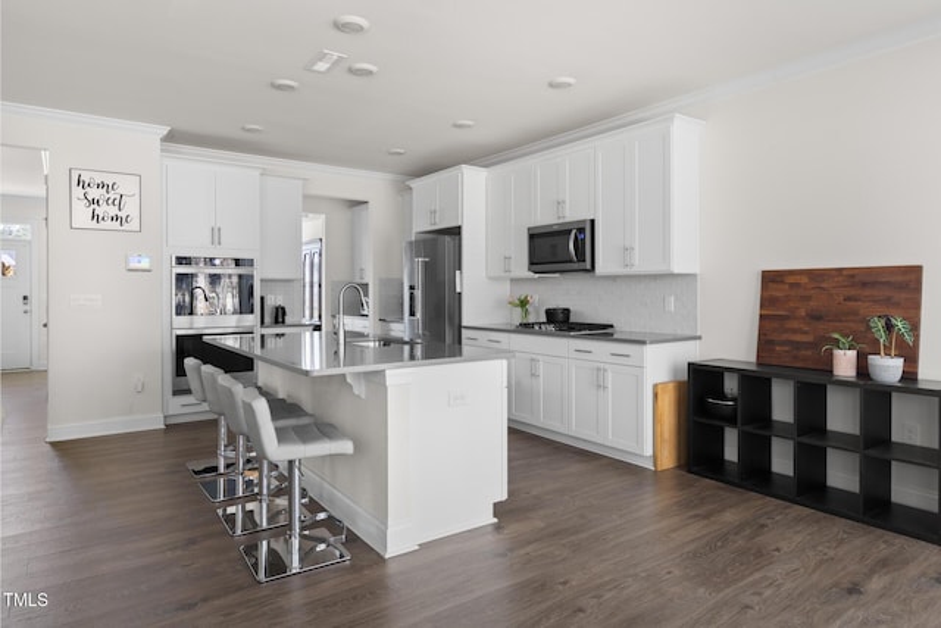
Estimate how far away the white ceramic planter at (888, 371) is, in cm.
318.7
